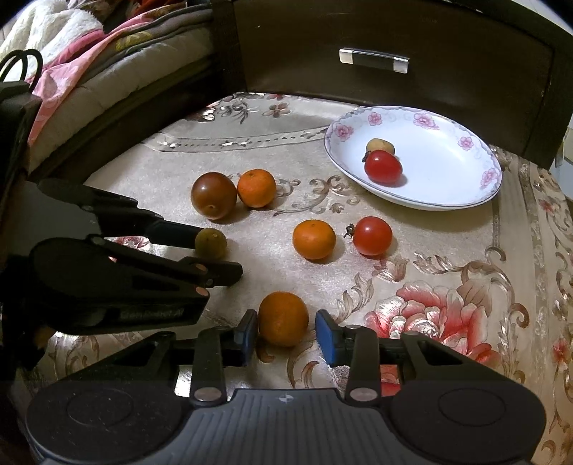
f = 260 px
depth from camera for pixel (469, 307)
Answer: about 152mm
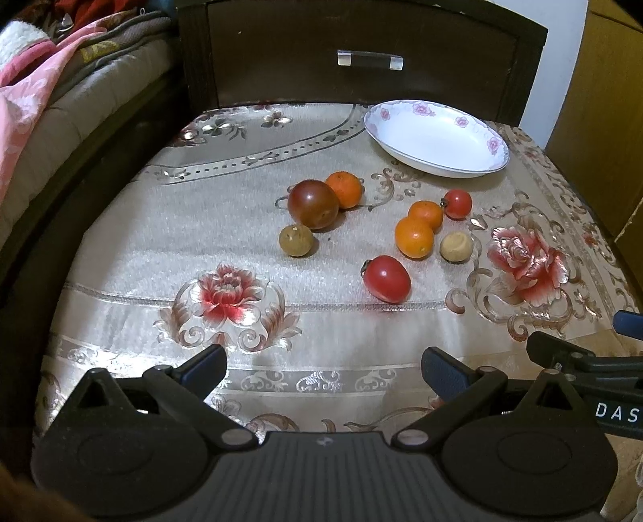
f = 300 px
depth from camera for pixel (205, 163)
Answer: about 305mm
